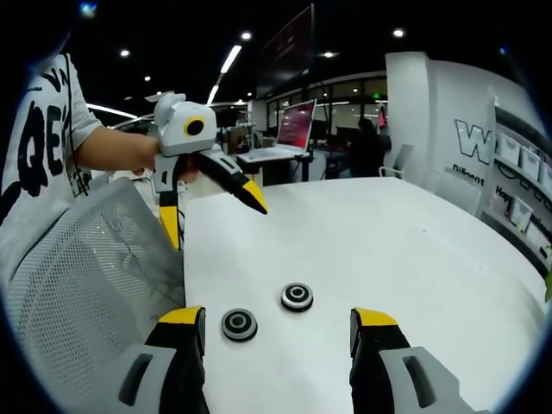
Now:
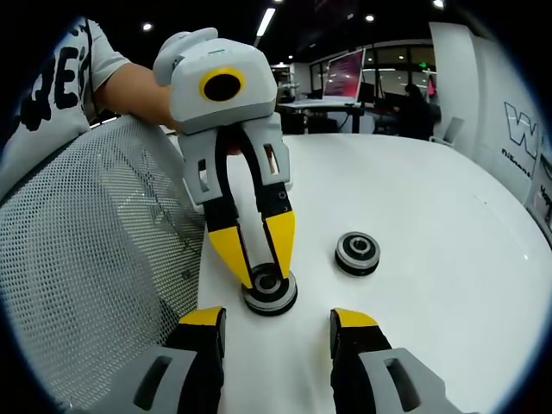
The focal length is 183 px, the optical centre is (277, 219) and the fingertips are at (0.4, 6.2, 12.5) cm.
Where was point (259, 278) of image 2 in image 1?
[231, 318]
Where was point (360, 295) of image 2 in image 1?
[302, 326]
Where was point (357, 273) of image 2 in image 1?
[298, 310]
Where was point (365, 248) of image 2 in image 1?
[301, 294]
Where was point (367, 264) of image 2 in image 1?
[304, 304]
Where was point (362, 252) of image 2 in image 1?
[299, 296]
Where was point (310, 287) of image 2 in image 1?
[266, 321]
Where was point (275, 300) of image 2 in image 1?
[243, 332]
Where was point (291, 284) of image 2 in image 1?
[252, 320]
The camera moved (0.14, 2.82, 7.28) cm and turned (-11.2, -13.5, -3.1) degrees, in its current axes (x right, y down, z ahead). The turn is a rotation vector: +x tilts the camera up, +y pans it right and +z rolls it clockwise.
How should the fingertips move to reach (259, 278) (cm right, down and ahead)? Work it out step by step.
Same point in image 1: (231, 318)
Lens distortion: too large to triangulate
Depth by eye ≈ 13.6 cm
Right of the camera ≈ -1.4 cm
Down from the camera ≈ 4.6 cm
Offset = (right, down, depth) - fingertips = (-1.4, 4.6, 13.6) - (0.4, 6.2, 12.5) = (-1.8, -1.6, 1.1) cm
Would closing now pinch that exact spot? maybe
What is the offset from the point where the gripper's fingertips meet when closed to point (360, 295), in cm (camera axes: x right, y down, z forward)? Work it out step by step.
Same point in image 1: (302, 326)
Lens distortion: too large to triangulate
Depth by eye ≈ 13.3 cm
Right of the camera ≈ 6.9 cm
Down from the camera ≈ 6.4 cm
Offset = (right, down, depth) - fingertips = (6.9, 6.4, 13.3) - (0.4, 6.2, 12.5) = (6.5, 0.2, 0.8) cm
Would closing now pinch that exact spot? no
